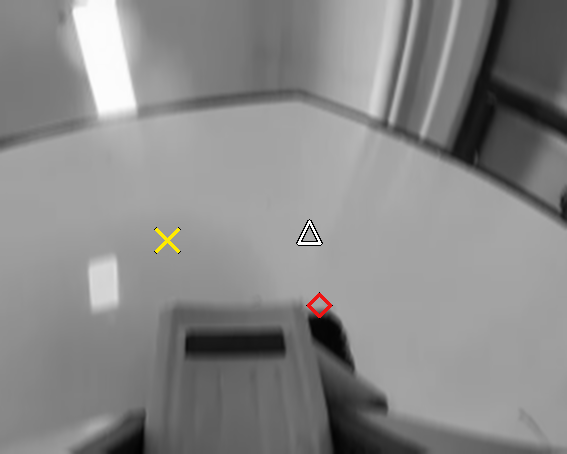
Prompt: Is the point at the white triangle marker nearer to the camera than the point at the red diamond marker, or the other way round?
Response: The point at the red diamond marker

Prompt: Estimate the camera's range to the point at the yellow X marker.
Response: About 18.0 cm

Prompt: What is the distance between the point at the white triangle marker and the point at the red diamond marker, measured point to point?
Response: About 6.5 cm

